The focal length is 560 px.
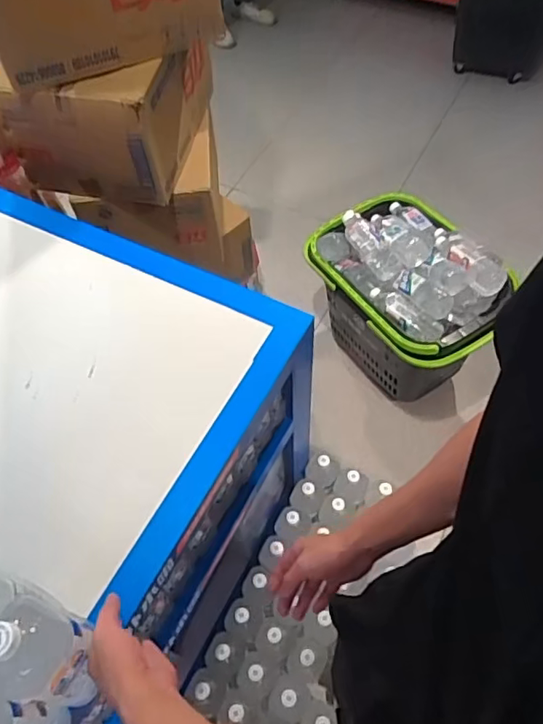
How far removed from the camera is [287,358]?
866mm

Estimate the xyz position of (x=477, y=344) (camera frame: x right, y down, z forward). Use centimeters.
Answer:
(47.6, -4.1, 129.4)

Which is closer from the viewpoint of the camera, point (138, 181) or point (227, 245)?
point (138, 181)

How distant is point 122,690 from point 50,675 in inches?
3.83

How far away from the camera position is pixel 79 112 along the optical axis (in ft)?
3.370

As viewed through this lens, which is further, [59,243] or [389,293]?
[389,293]

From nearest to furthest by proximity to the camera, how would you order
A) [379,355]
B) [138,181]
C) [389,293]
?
[138,181] < [389,293] < [379,355]

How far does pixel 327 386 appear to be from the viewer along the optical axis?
1638 millimetres

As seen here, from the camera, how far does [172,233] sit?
130.1 centimetres

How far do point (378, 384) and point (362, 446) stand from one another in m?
0.196

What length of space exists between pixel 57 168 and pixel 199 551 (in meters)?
0.819

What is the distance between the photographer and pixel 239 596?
4.234 feet

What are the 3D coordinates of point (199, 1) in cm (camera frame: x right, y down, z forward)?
(-13.0, -65.4, 101.6)

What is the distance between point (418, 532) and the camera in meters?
0.621

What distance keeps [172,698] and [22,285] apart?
0.752 meters

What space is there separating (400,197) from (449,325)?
0.437m

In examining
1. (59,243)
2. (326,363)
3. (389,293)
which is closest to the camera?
(59,243)

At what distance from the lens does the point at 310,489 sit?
4.363ft

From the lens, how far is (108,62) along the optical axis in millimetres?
1004

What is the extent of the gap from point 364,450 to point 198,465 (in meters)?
0.846

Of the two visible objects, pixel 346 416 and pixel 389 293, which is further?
pixel 346 416

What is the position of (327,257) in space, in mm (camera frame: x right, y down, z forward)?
(144, -266, 1425)

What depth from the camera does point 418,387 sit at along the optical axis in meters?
1.567
